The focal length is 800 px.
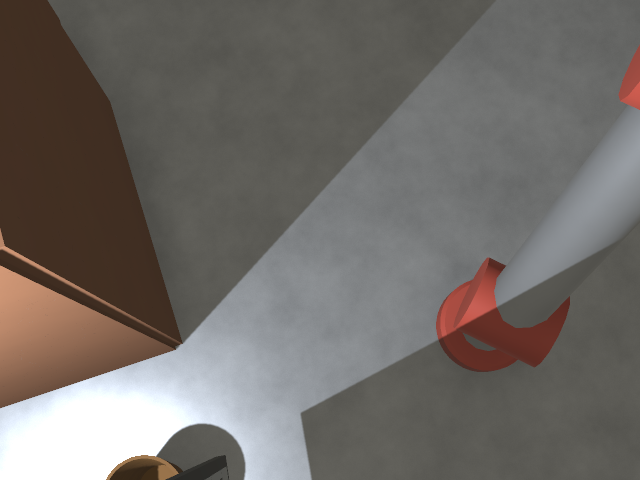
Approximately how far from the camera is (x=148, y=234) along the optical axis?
0.835 meters

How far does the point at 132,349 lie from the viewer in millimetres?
723

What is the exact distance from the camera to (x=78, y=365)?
2.324 feet

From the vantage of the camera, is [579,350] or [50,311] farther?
[579,350]

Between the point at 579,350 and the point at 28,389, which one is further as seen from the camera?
the point at 579,350

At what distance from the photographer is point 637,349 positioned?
0.828 meters

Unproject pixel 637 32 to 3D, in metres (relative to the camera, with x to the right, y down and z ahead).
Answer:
(0.357, -0.233, 0.903)

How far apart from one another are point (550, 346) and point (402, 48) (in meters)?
0.391

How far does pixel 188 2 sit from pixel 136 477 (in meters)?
0.513

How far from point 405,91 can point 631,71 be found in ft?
1.422

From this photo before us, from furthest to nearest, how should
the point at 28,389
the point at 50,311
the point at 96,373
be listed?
the point at 96,373, the point at 28,389, the point at 50,311

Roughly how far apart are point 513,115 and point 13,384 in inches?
22.60

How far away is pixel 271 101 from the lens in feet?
2.890

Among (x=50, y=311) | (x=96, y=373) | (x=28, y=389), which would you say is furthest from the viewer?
(x=96, y=373)

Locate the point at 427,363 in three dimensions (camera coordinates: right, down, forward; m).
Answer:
(0.110, 0.126, 0.823)

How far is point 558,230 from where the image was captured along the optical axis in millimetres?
567

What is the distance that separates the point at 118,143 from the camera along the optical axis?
0.833 meters

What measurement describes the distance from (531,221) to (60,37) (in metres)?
0.501

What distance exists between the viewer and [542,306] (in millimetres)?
636

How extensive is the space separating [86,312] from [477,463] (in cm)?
45.9

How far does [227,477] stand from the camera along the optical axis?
662 millimetres

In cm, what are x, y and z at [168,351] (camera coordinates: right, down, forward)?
(-15.4, 11.3, 81.7)
